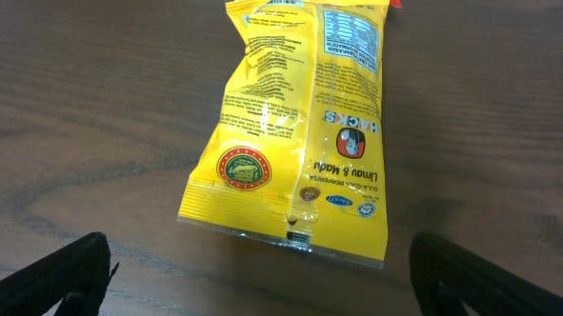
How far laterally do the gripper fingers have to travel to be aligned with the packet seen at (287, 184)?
1.6 centimeters to the right
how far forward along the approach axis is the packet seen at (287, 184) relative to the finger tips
6.7 centimeters
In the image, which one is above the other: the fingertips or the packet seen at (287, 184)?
the packet seen at (287, 184)
